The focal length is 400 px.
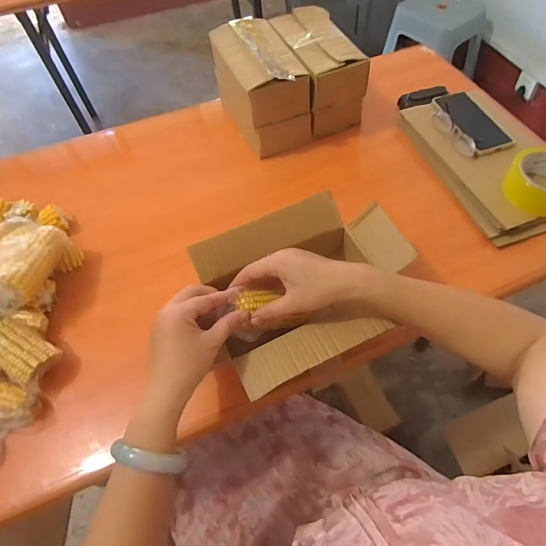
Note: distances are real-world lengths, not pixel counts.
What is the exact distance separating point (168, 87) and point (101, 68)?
39.8 centimetres

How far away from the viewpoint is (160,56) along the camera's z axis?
2293mm

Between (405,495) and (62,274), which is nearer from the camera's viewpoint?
(405,495)

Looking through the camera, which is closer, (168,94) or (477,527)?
(477,527)

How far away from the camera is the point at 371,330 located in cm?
46.0

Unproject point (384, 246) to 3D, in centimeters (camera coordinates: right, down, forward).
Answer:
(14.8, -3.6, 50.7)

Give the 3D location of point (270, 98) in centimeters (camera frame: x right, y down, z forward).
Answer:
(-0.1, -29.0, 63.8)

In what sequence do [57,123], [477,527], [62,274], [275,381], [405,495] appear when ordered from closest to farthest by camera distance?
[477,527] → [405,495] → [275,381] → [62,274] → [57,123]

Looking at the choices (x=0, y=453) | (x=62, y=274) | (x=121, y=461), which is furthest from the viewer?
(x=62, y=274)

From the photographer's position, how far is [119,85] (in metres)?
2.218

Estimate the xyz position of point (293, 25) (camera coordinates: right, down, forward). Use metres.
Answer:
(0.041, -0.471, 0.724)

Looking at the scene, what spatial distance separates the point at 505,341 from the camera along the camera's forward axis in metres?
0.376

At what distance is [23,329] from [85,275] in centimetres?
13.0

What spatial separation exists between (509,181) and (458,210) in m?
0.090

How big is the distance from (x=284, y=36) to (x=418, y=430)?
108.3 cm

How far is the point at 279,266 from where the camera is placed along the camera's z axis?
0.447 metres

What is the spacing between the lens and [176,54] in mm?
2292

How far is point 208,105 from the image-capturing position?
82.3cm

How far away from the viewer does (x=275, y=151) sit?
736 millimetres

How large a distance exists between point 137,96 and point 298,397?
205.7 centimetres

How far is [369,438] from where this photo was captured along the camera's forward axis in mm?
619

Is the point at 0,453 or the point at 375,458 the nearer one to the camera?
the point at 0,453

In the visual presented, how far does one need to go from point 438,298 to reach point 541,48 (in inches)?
69.04
